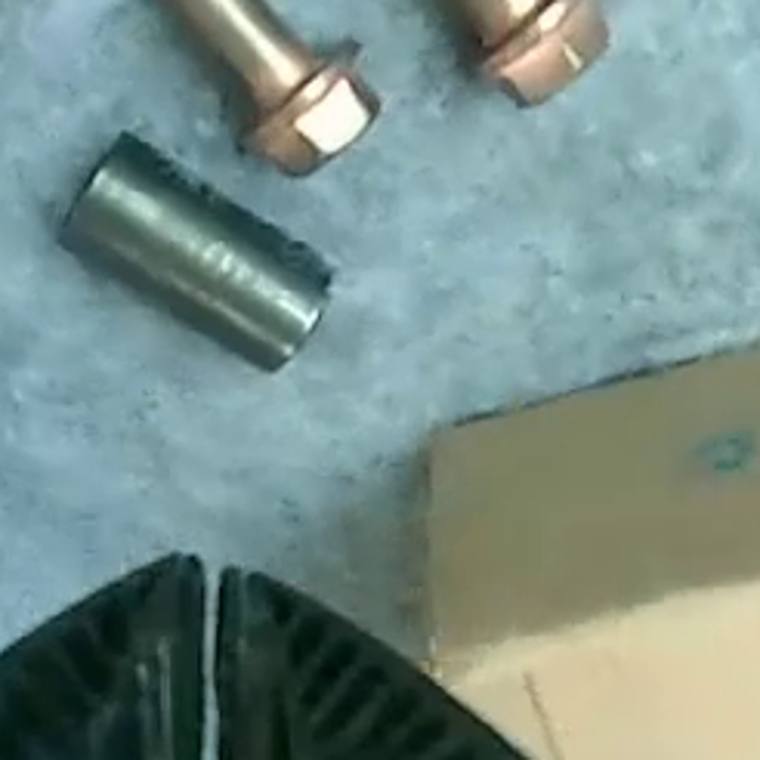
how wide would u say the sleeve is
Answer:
16 millimetres
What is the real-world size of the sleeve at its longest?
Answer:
35 millimetres
